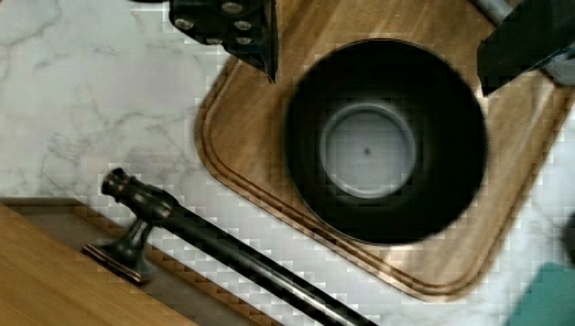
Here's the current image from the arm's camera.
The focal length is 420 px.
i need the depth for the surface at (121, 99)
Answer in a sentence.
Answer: Measured from the camera, the surface at (121, 99) is 414 millimetres away.
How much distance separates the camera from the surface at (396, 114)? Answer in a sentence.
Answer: The distance from the camera to the surface at (396, 114) comes out to 402 millimetres.
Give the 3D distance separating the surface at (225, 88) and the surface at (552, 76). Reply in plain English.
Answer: Straight-line distance, the surface at (225, 88) to the surface at (552, 76): 321 millimetres.
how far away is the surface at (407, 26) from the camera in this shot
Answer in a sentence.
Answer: The surface at (407, 26) lies at roughly 421 millimetres from the camera.
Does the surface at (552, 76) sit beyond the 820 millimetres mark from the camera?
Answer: no
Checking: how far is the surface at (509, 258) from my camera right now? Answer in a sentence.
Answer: The range from the camera to the surface at (509, 258) is 415 millimetres.
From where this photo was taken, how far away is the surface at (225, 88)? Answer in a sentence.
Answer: Along the camera's viewing axis, the surface at (225, 88) is 404 millimetres out.
